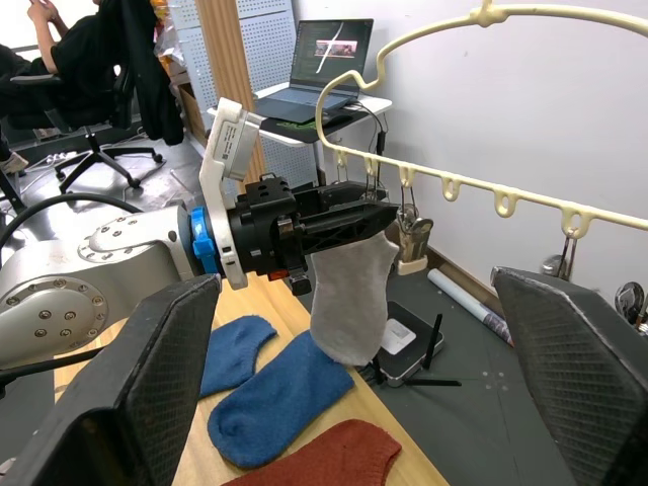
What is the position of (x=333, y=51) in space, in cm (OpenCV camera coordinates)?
(3.0, -61.2, 128.1)

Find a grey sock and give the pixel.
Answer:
(349, 294)

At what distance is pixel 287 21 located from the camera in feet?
5.187

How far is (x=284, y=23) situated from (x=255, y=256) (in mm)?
1596

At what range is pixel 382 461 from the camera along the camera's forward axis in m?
0.332

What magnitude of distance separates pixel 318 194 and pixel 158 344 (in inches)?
9.07

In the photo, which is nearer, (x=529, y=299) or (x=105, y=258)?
(x=529, y=299)

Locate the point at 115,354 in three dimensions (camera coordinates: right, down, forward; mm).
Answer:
(-34, 19, 65)

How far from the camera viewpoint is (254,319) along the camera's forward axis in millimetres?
480

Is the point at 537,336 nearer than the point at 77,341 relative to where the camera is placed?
Yes

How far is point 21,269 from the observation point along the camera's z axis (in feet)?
0.694

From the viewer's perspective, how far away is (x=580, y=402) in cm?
7.1

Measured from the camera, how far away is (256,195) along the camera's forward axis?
25.3 cm

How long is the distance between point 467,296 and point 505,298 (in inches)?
47.51

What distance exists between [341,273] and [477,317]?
975mm

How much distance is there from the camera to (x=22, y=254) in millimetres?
222

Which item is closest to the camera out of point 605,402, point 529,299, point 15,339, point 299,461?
point 605,402

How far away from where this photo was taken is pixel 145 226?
0.237 m
